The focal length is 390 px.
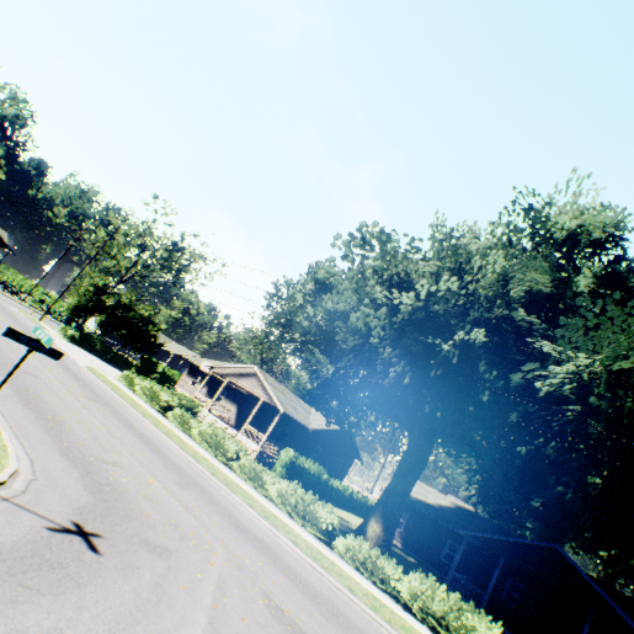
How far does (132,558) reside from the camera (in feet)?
23.5

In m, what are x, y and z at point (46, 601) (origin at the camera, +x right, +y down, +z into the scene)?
(-3.47, 3.68, 5.05)

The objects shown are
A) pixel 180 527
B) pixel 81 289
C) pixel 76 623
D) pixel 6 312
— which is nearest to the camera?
pixel 76 623

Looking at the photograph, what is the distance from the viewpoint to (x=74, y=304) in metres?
38.9

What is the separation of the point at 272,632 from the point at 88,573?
3.65 metres

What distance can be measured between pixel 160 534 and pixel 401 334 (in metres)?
12.3

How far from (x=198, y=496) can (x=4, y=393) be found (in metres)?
6.70

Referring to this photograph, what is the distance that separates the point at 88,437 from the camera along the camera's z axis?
504 inches

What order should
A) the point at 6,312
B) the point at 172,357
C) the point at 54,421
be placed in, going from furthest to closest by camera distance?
the point at 172,357
the point at 6,312
the point at 54,421

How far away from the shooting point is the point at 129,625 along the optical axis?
17.7 ft

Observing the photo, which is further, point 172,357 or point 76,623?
point 172,357

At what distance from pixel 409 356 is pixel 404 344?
3.77ft

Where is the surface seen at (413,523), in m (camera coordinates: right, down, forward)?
(8.32, 17.89, 32.20)

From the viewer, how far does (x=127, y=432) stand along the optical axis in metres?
16.4

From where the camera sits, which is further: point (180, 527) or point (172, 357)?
point (172, 357)

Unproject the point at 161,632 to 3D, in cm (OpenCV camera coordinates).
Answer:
(-227, 465, 562)

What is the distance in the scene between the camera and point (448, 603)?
12838 mm

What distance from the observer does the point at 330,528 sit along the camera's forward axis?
54.7 feet

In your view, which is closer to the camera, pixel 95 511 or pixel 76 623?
pixel 76 623

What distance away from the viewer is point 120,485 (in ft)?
33.9

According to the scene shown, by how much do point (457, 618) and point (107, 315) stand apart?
39459 millimetres

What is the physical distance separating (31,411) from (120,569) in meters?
7.77

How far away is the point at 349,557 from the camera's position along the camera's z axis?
52.1 ft
